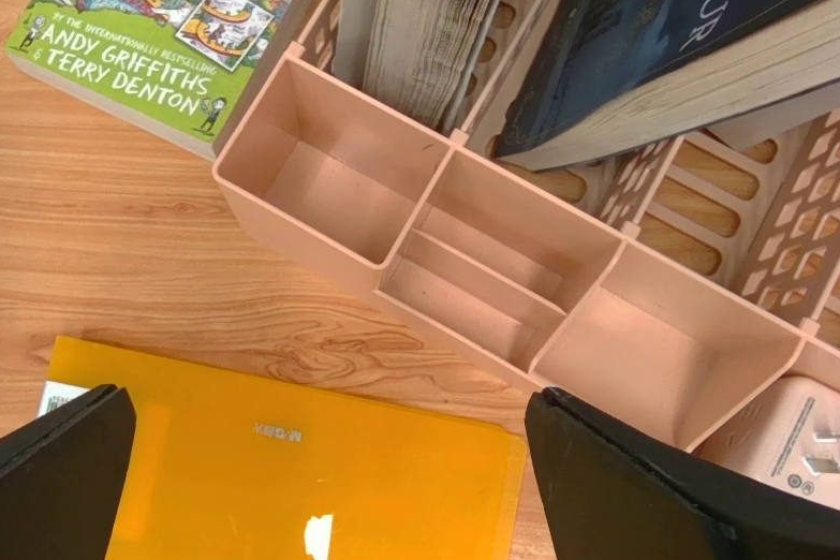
Would pushing the white charger at pixel (809, 445) toward the gripper mean moving it rightward in the camera's view? no
Sliding the camera sideways to centre the white charger at pixel (809, 445), which way should it move, left or right? right
